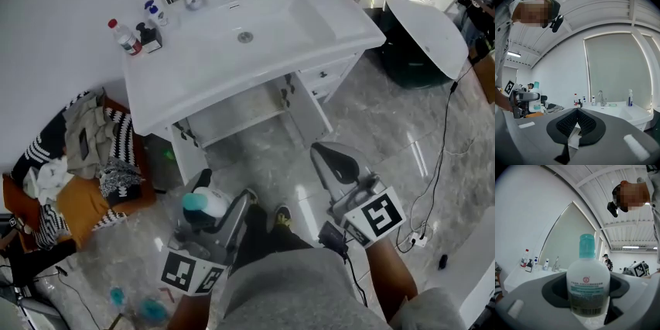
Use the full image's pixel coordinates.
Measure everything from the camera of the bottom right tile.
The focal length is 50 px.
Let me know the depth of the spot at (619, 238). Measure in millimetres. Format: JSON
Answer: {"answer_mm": 2421}
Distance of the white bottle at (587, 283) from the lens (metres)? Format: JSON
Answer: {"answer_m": 0.061}
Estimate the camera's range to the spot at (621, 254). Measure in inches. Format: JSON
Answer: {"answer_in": 122.8}
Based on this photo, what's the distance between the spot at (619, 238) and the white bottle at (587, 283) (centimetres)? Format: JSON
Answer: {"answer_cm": 364.5}
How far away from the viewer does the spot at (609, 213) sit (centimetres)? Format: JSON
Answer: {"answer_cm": 134.7}
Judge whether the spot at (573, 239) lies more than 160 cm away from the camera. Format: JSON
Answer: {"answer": false}
